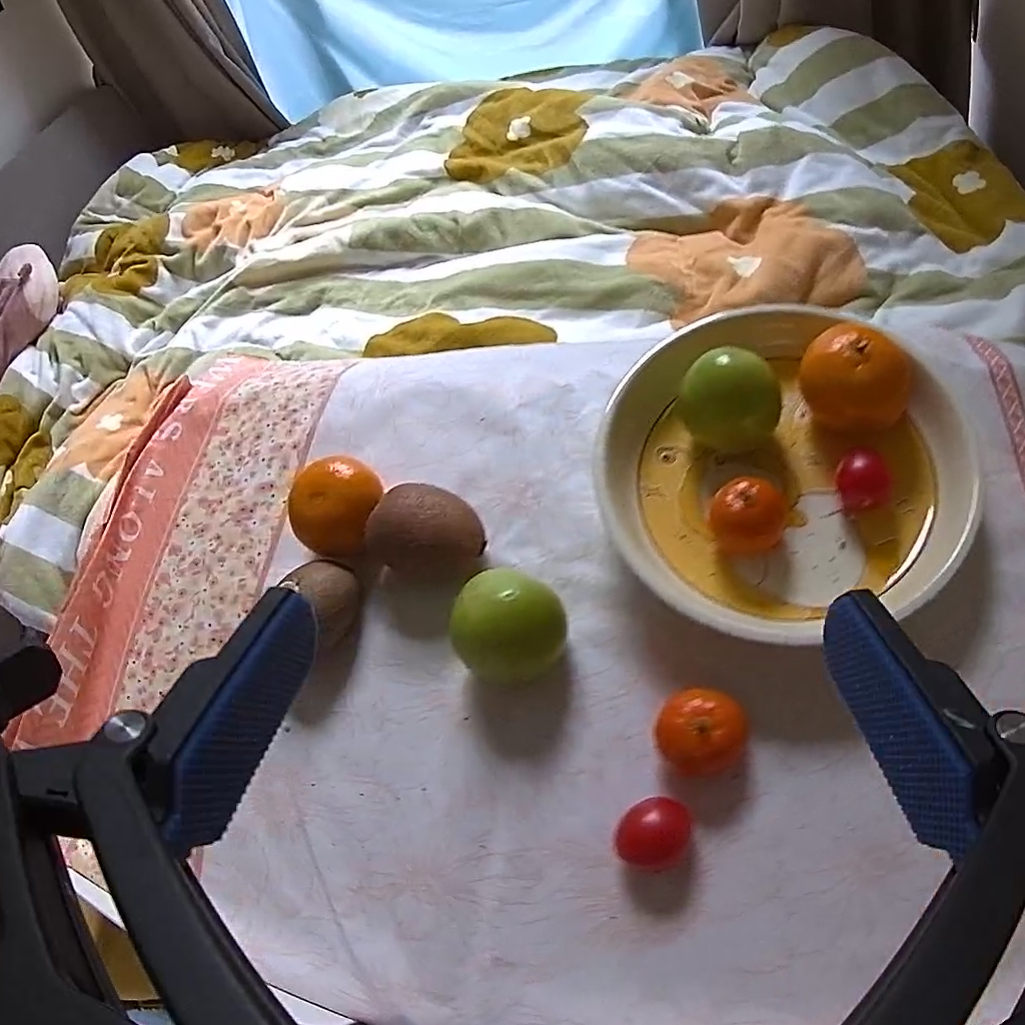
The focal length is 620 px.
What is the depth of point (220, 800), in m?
0.065
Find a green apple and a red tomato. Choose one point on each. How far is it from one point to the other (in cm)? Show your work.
Green apple: pixel (505, 625), depth ≈ 24.6 cm
Red tomato: pixel (656, 829), depth ≈ 19.9 cm
Offset across the image ≈ 9.5 cm
Depth offset = 24.6 - 19.9 = 4.7 cm
Straight-line distance = sqrt(offset across the image^2 + depth offset^2) = sqrt(9.5^2 + 4.7^2) = 10.6 cm
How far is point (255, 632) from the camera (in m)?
0.089
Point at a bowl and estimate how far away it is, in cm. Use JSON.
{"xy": [656, 480], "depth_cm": 31.7}
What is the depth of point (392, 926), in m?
0.201
